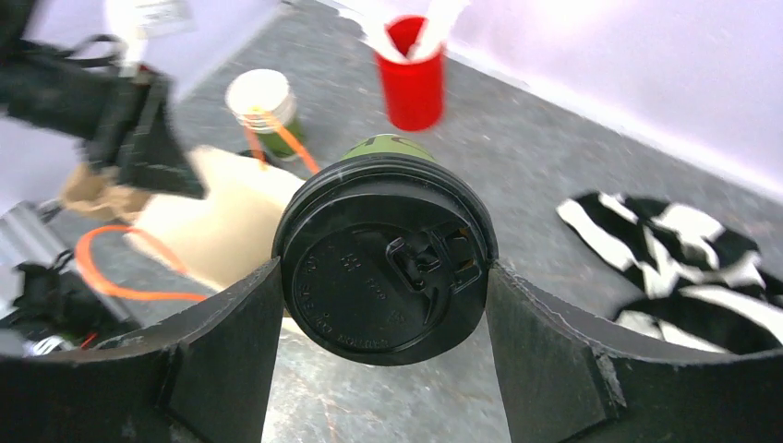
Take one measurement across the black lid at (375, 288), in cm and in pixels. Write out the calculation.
Actual size: about 8.3 cm
Opposite edges: (357, 361), (408, 156)
Size in the image = sqrt((408 - 357)^2 + (361 - 156)^2) = 211 px
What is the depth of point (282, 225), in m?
0.144
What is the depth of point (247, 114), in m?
0.581
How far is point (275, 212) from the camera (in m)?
0.393
